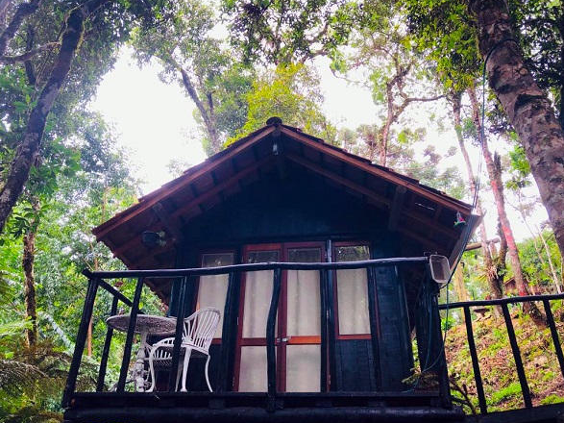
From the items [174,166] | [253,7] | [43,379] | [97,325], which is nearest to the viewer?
[43,379]

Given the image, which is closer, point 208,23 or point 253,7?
point 253,7

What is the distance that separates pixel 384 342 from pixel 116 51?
43.6 feet

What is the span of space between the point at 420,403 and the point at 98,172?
15.7m

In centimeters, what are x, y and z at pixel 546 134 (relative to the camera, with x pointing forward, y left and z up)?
(376, -243, 71)

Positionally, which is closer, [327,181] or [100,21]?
[327,181]

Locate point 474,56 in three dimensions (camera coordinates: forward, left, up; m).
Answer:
(6.73, -3.16, 2.55)

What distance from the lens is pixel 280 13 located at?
33.0 feet

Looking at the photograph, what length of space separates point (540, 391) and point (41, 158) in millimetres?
10356

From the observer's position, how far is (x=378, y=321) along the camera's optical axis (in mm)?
5379

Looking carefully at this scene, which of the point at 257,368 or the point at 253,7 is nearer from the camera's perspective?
the point at 257,368

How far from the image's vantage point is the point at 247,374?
5.46 meters

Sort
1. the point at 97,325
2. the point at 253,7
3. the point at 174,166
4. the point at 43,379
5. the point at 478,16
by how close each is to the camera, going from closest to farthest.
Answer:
1. the point at 478,16
2. the point at 43,379
3. the point at 253,7
4. the point at 97,325
5. the point at 174,166

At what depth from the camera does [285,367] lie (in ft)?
17.5

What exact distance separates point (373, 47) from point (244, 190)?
520 inches

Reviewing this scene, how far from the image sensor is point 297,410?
3366mm

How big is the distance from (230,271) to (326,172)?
9.35 feet

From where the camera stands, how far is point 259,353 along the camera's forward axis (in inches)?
218

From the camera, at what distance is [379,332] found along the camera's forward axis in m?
5.31

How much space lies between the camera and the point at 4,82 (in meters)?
8.04

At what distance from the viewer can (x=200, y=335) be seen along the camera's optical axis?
505 centimetres

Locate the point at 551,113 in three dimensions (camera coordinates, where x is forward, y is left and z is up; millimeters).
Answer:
(3882, -2557, 924)

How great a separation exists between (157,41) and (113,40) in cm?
747
